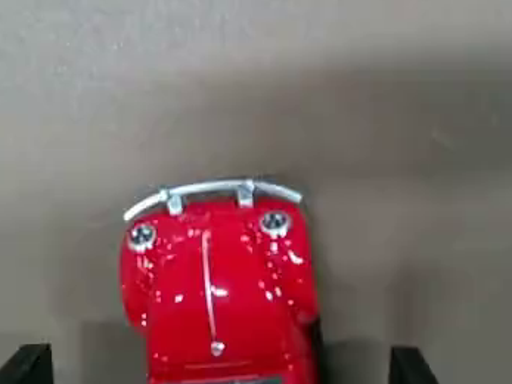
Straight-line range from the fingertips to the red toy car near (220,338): 3.7 centimetres.
